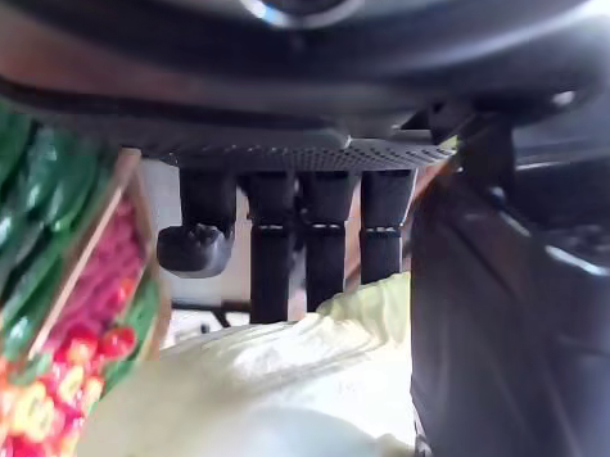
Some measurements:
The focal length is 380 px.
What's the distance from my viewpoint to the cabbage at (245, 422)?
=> About 3.0 in.
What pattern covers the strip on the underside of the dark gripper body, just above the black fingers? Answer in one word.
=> Dotted
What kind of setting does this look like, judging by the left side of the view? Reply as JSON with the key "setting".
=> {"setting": "produce display"}
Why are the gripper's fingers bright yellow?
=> They're not yellow; they're black.
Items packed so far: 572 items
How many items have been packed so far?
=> So far, 572 items have been packed.
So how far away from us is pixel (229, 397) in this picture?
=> The depth is 3.2 in.
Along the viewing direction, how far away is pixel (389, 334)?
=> About 4.2 in from the camera.
